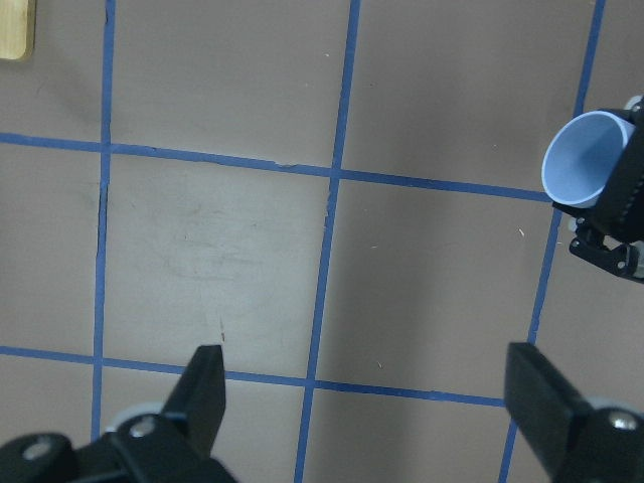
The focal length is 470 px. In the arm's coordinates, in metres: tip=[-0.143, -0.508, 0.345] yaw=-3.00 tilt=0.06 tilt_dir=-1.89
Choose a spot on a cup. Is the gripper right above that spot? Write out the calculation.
Cup: pixel (585, 151)
Spot straight below the gripper: (340, 227)
Error right in the picture ≈ 0.190 m
Error up in the picture ≈ 0.073 m
Picture right, in the arm's axes = (cos(yaw), sin(yaw)) = (cos(-3.00), sin(-3.00)) = (-0.990, -0.141)
Picture up, in the arm's axes = (-sin(yaw), cos(yaw)) = (0.141, -0.990)
Move = error right * picture right + error up * picture up = 0.190 * (-0.990, -0.141) + 0.073 * (0.141, -0.990) = (-0.178, -0.099) m
Target = tip + move = (-0.143, -0.508) + (-0.178, -0.099) = (-0.321, -0.607) m
Distance to move = sqrt((-0.178)^2 + (-0.099)^2) = 0.204 m
Lined up (within 0.02 m)? 0.204 >= 0.02, so no
